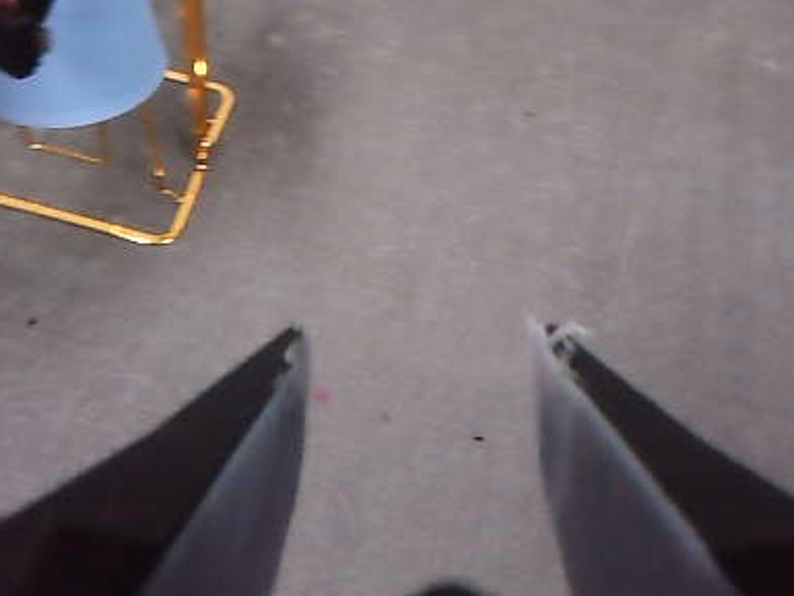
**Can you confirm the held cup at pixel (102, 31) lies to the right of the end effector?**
nope

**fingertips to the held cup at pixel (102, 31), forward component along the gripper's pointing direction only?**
10.7 in

